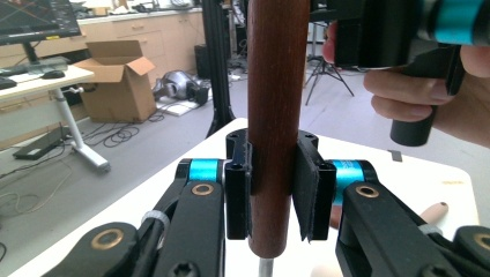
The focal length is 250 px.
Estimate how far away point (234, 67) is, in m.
3.673
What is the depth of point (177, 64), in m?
3.187
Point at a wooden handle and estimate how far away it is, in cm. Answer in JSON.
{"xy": [277, 16], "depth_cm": 7.7}
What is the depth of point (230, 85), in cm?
307.1
